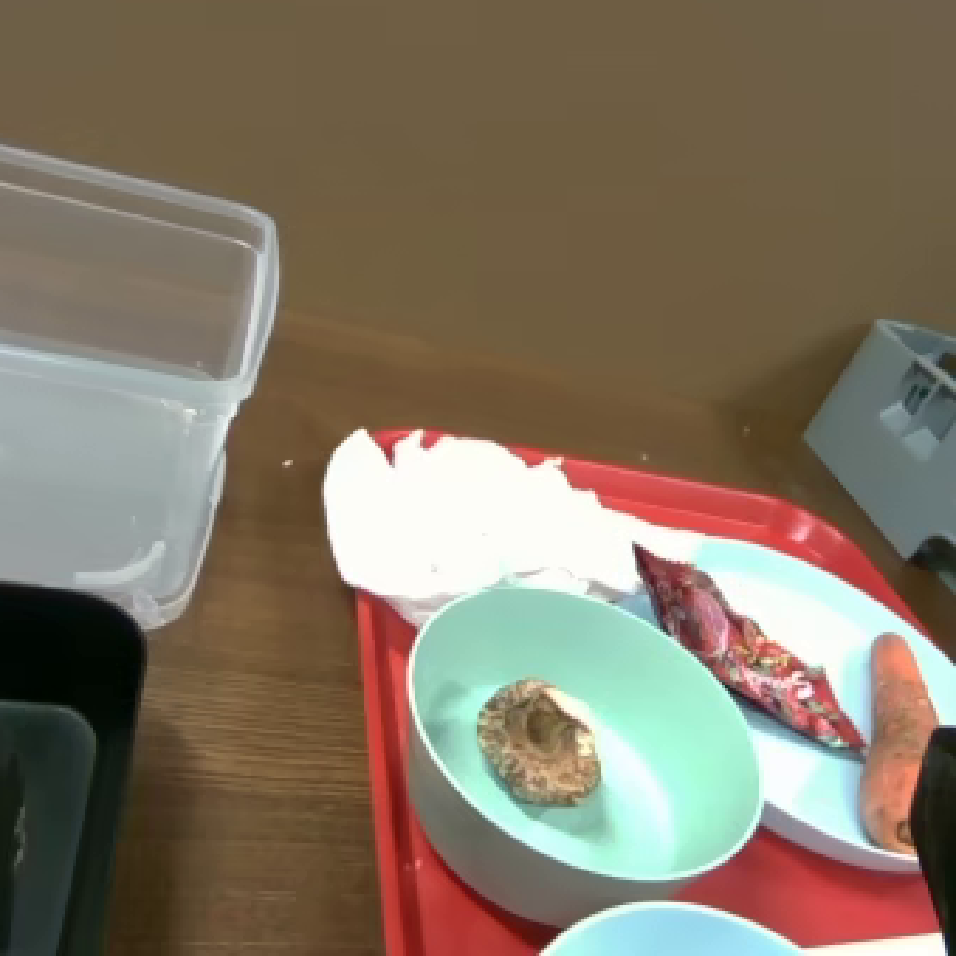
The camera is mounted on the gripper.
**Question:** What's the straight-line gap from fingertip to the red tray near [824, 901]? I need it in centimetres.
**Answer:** 27.9 centimetres

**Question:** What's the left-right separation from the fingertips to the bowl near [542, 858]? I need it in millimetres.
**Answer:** Right 18 millimetres

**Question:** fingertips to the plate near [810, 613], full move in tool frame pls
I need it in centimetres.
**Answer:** Right 16.9 centimetres, then down 20.7 centimetres, then forward 31.2 centimetres

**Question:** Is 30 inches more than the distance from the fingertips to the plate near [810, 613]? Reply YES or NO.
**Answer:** YES

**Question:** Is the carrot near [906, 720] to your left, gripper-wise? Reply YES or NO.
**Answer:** NO

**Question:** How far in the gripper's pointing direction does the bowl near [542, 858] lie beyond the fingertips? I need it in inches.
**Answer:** 4.1 inches

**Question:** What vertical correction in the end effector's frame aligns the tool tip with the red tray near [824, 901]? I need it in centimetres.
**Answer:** Down 20.7 centimetres

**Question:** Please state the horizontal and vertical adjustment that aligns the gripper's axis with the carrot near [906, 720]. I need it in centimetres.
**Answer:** Right 17.3 centimetres, then down 18.7 centimetres

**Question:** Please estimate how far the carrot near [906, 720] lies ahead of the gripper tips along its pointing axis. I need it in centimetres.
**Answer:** 21.2 centimetres

